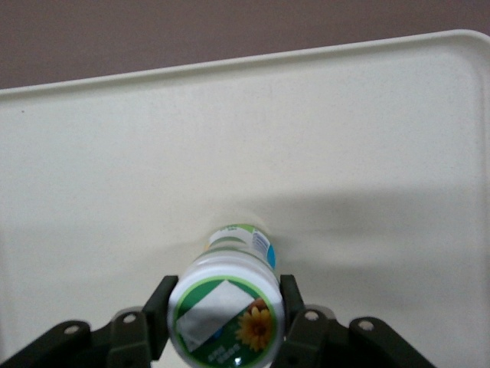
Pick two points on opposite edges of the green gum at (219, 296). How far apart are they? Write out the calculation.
Real size: about 4.9 cm
Opposite edges: (170, 296), (282, 296)
Size in the image = 282 - 170 = 112 px
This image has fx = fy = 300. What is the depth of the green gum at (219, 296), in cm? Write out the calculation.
Depth = focal length * real size / size in the image = 300 * 4.9 / 112 = 13.1 cm
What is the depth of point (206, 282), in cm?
12.7
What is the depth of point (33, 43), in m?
0.213
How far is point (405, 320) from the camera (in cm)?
21.1
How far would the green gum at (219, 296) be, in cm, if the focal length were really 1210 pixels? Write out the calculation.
Depth = focal length * real size / size in the image = 1210 * 4.9 / 112 = 52.9 cm
